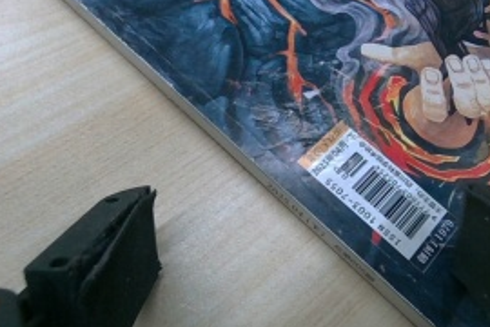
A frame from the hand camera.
**Question:** Does the magazine need to be pushed right or left to be horizontally centred in the photo?
**Answer:** left

**Question:** The magazine is the goal: which vertical direction on screen gets the barcode label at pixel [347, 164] there?
**Answer:** up

